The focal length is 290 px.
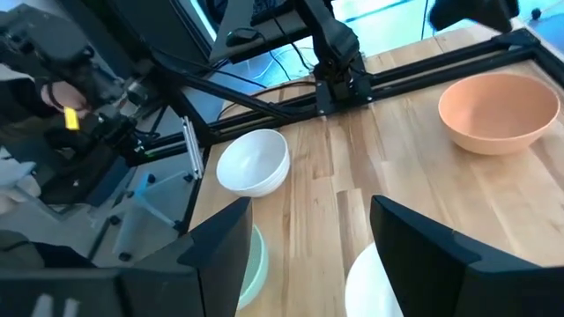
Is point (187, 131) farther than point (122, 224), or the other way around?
point (122, 224)

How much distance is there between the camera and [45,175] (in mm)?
1572

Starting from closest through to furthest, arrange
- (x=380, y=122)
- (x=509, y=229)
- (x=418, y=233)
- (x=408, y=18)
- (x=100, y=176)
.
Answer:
1. (x=418, y=233)
2. (x=509, y=229)
3. (x=380, y=122)
4. (x=100, y=176)
5. (x=408, y=18)

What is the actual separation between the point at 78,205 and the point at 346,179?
1571 mm

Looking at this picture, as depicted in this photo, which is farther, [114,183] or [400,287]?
[114,183]

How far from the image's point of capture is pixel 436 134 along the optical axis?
0.529 meters

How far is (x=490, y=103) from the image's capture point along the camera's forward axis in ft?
1.609

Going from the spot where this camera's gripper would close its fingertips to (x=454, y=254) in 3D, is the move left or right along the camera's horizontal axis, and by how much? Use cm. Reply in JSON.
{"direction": "right", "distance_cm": 2.7}

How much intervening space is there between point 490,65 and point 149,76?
2.310 ft

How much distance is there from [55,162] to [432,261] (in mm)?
2091

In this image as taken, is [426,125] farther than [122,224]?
No

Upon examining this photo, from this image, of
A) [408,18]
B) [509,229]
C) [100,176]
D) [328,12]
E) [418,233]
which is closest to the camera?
[418,233]

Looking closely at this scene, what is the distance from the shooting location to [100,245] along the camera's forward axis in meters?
2.054

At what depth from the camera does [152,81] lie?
0.608 meters

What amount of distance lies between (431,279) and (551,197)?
463 millimetres

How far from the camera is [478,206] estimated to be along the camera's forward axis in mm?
420

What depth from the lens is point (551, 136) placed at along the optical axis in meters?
0.447

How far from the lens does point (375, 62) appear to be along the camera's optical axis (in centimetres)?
73.2

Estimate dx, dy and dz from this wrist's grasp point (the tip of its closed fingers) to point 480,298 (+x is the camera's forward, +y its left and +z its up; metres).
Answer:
(-0.055, -0.027, -0.008)

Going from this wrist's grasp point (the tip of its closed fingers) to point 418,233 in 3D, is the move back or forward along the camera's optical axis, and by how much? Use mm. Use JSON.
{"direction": "back", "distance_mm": 35}

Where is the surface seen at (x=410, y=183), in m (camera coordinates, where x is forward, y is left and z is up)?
(0.485, -0.211, -0.041)

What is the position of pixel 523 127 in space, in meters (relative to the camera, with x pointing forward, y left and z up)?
(0.467, -0.392, 0.053)

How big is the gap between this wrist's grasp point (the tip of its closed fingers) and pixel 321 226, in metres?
0.401

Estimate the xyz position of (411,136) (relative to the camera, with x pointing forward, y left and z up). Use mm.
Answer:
(548, -240, 43)

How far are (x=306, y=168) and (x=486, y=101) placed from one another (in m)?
0.343

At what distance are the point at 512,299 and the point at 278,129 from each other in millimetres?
672

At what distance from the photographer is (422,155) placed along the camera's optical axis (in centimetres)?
51.1
